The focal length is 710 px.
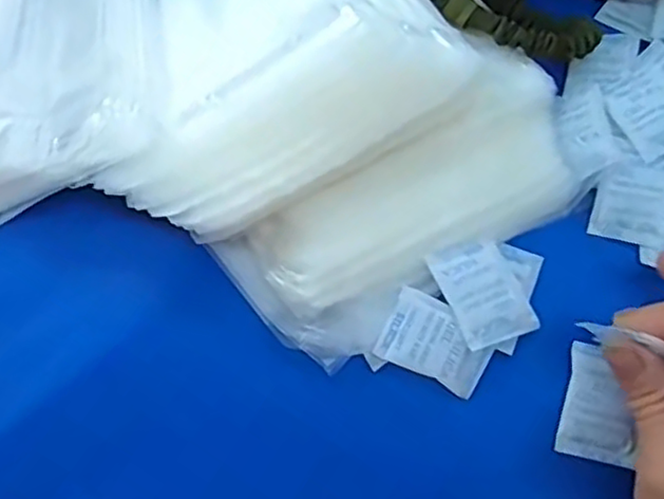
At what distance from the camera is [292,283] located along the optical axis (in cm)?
30.7

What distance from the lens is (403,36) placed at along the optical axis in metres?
0.302

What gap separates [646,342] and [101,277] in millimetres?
239

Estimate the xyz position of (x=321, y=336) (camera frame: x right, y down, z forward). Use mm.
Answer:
(-4, 37, 306)

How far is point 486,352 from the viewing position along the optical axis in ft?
0.988

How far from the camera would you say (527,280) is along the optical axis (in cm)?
30.9

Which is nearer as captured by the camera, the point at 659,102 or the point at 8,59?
the point at 659,102

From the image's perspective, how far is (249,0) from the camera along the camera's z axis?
334 millimetres

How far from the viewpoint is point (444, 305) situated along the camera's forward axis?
0.306m

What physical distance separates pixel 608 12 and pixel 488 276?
0.167 metres

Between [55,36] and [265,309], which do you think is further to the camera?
[55,36]

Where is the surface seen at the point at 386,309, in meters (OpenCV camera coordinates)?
(0.024, 0.026, 0.308)

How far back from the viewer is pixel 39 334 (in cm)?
33.6

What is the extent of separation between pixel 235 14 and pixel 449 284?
161 millimetres

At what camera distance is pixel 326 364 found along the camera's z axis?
0.995 feet

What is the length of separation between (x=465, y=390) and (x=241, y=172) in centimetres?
13.2

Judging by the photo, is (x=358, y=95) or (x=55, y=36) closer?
(x=358, y=95)

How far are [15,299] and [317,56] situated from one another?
179 mm

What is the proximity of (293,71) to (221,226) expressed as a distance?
0.074 meters

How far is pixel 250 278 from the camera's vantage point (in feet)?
1.047

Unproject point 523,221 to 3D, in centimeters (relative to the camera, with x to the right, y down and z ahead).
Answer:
(8.7, -1.3, 31.7)
